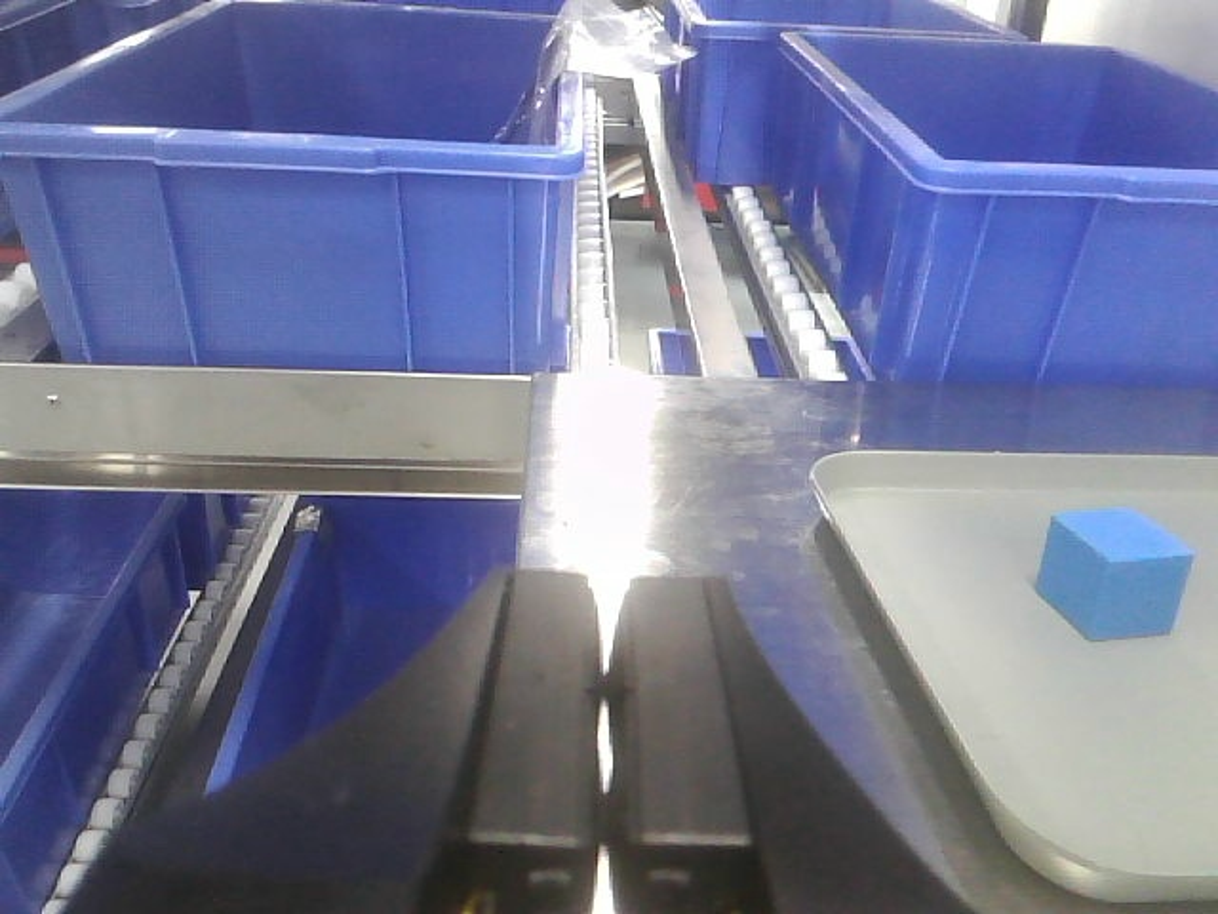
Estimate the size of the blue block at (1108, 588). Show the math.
True size: about 5.3 cm
Edge pixels: (1096, 640), (1129, 508)
Size in the image = sqrt((1129 - 1096)^2 + (640 - 508)^2) = 136 px
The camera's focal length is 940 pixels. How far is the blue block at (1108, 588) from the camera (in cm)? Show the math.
Distance = focal length * true size / size in the image = 940 * 5.3 / 136 = 36.6 cm
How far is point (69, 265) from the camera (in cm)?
55.5
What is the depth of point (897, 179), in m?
0.589
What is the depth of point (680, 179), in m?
0.944
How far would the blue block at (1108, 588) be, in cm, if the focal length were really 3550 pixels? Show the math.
Distance = focal length * true size / size in the image = 3550 * 5.3 / 136 = 138.3 cm
